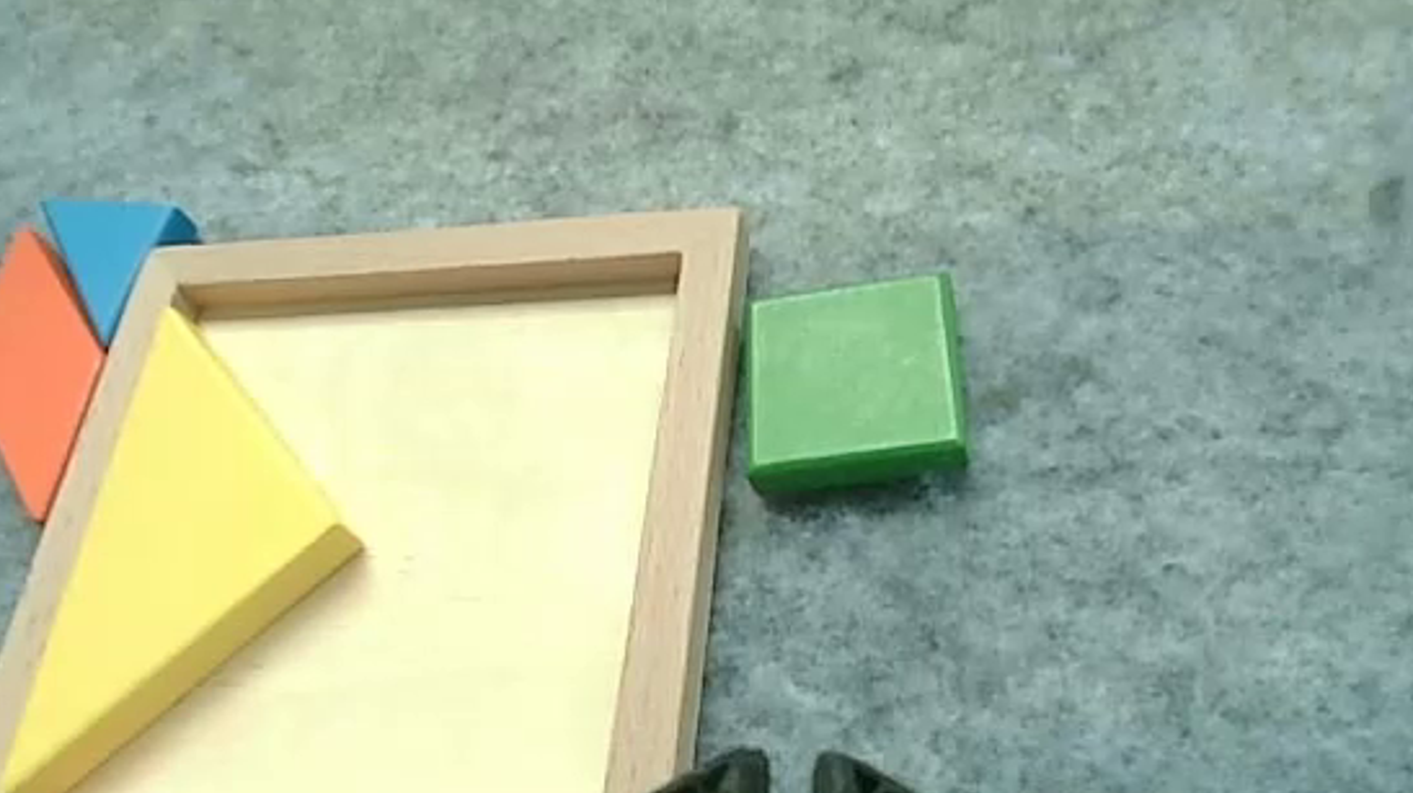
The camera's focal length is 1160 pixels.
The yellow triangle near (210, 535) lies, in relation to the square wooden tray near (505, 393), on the left side of it in the image.
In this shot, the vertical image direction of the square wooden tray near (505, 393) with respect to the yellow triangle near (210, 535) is up.
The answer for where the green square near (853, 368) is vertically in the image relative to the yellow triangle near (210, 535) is up.
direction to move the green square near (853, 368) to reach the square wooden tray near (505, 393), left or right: left
